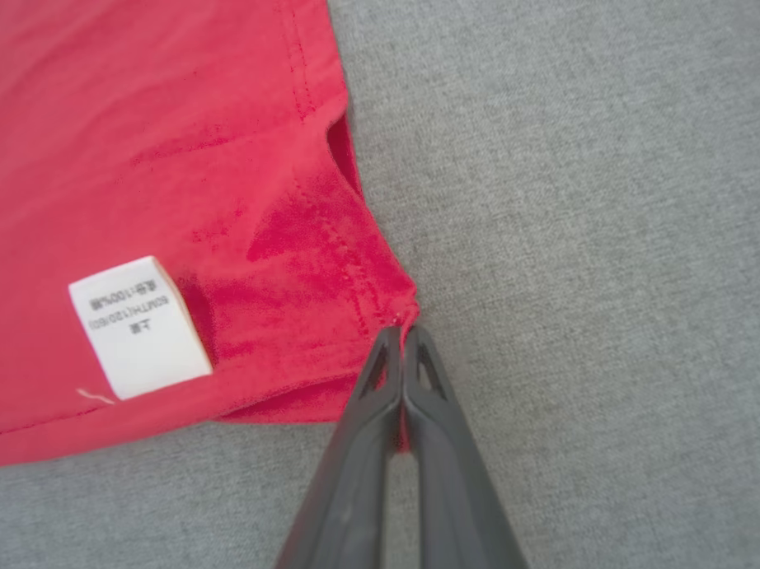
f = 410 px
Which way should the gripper drift, right or left, to steer clear of the red garment located at (110, 124)?
Answer:
Right.
In photo terms, if a rope tied to the red garment located at (110, 124) is pulled leftwards, does the red garment located at (110, 124) move toward the centre or away from the centre?
Answer:
Away from the centre.
